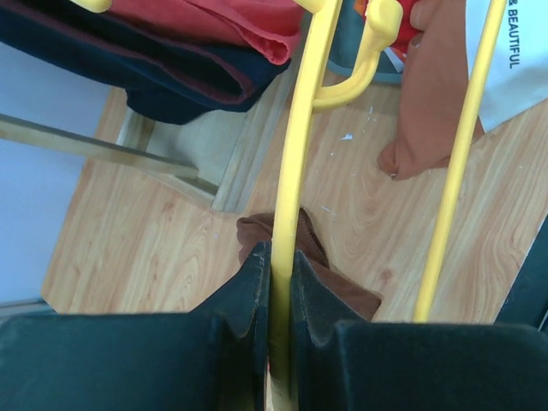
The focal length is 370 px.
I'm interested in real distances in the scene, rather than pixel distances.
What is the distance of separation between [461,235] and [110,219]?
1.846ft

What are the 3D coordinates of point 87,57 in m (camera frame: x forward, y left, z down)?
(0.312, 0.156, -0.124)

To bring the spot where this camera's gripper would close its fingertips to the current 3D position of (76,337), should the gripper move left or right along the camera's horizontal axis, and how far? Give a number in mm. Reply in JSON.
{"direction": "left", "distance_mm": 20}

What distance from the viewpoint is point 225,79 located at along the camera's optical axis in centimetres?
32.0

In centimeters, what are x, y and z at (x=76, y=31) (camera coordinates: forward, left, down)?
(26.4, 14.0, -12.4)

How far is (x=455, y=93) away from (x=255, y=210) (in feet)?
0.930

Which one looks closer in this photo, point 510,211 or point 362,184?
point 510,211

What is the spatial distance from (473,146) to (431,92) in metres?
0.086

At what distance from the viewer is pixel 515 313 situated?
1.177 feet

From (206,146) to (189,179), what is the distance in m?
0.060

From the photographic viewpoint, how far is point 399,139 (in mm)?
399

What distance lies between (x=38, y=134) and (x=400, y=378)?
1.368ft

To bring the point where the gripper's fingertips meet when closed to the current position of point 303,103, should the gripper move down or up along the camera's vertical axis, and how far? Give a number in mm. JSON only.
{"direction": "up", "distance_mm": 49}

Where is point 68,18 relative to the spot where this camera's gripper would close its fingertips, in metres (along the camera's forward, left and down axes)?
(0.108, 0.145, -0.149)

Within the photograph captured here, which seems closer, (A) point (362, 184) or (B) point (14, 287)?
(A) point (362, 184)

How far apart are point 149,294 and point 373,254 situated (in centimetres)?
36.9

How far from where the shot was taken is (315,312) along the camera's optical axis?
3.24 inches

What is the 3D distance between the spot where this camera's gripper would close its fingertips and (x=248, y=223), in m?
0.310

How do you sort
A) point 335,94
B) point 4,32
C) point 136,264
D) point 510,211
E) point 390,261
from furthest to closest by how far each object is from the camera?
1. point 136,264
2. point 390,261
3. point 510,211
4. point 4,32
5. point 335,94

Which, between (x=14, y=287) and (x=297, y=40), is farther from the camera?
(x=14, y=287)

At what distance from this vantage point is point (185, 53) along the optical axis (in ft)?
0.985

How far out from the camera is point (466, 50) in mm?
320

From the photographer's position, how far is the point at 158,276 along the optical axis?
591 mm

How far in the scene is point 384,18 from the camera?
106 mm

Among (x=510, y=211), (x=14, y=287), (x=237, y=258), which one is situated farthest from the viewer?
(x=14, y=287)

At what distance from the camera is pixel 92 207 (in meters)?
0.690

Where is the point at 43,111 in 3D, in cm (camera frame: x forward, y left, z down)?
(62.8, 38.8, -15.8)
